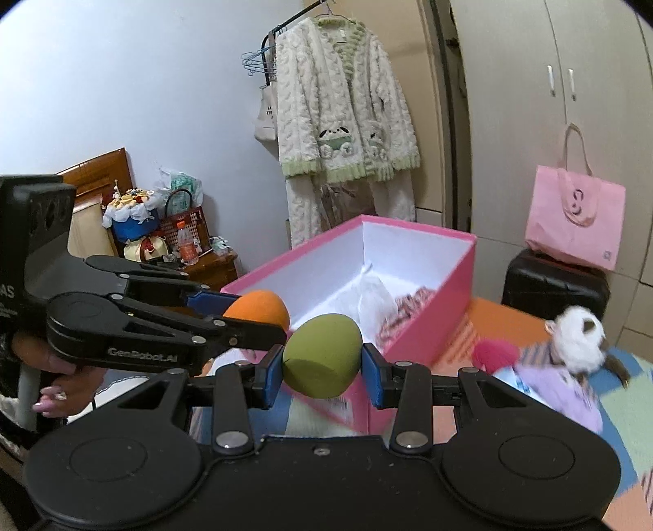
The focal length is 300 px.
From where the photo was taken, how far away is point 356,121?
3.230ft

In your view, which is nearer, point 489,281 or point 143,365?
point 143,365

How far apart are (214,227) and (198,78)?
78.1 cm

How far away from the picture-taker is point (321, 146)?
3.136 ft

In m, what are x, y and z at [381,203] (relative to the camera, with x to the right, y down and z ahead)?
(0.268, -0.355, 1.292)

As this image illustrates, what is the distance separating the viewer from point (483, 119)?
81.5 cm

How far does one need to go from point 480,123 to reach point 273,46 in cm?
99.5

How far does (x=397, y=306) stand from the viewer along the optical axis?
1.273ft

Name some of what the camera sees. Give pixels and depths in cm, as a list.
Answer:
- orange sponge [259,311]: 19.7 cm
- fluffy robe [347,119]: 93.8 cm
- olive-green sponge [323,355]: 12.7 cm

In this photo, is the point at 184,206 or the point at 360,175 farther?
the point at 184,206

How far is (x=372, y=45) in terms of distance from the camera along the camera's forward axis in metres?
0.897

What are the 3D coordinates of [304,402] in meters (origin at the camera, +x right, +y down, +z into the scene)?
(-0.018, 0.130, 0.318)

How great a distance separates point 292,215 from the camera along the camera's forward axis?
1.082 meters

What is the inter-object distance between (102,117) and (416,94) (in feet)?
4.530

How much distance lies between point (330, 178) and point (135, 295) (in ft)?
3.002

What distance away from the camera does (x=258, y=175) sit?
152.2cm

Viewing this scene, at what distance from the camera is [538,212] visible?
0.725 meters
